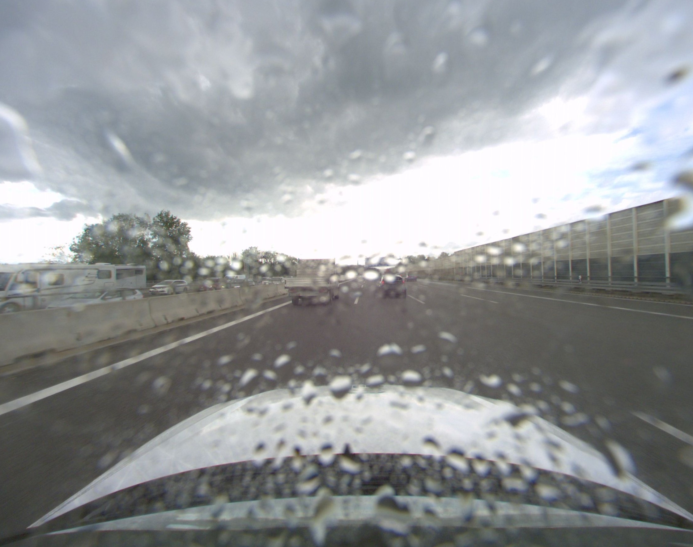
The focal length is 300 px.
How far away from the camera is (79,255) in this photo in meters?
65.4

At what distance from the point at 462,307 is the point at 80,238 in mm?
90167

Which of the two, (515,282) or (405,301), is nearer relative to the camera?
(405,301)

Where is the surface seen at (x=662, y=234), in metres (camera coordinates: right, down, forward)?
(18.26, -2.25, 16.72)

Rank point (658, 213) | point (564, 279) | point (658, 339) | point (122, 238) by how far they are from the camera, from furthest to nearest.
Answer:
1. point (122, 238)
2. point (564, 279)
3. point (658, 213)
4. point (658, 339)

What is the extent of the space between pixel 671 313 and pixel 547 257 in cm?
1935

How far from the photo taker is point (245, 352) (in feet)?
19.7

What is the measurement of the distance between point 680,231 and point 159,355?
79.4 feet

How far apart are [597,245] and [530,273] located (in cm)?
962

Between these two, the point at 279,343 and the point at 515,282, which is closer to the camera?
the point at 279,343

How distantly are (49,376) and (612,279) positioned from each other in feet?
91.3

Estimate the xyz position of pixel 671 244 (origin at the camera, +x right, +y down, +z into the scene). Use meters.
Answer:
(18.19, -1.59, 16.19)

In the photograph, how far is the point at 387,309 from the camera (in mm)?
12596

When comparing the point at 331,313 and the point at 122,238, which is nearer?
the point at 331,313

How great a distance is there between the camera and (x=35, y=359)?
5.49 m

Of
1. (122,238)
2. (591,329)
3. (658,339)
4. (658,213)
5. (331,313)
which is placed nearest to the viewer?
(658,339)

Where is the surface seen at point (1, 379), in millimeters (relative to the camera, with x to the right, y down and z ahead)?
(-5081, 1540, 4594)

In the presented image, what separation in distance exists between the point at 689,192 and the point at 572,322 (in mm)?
13872

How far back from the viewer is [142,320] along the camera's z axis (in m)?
8.21

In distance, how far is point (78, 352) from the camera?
6046mm

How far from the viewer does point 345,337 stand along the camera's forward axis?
7.22 m

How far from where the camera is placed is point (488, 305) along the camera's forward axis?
14.0 m

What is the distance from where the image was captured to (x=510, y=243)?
115 feet
